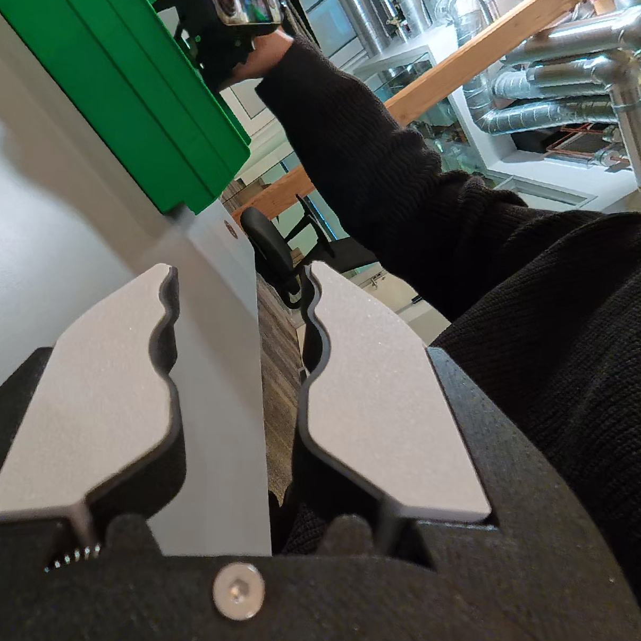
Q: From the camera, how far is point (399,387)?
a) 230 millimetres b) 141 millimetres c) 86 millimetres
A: c
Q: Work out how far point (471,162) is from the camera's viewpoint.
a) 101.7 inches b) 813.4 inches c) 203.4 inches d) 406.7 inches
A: c
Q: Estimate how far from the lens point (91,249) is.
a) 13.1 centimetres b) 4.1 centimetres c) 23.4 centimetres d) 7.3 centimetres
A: c
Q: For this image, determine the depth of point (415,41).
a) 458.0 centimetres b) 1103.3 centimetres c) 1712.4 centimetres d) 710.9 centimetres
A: a
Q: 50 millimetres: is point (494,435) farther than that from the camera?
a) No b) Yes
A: b
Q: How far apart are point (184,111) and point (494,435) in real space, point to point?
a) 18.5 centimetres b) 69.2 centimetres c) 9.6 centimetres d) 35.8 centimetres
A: d
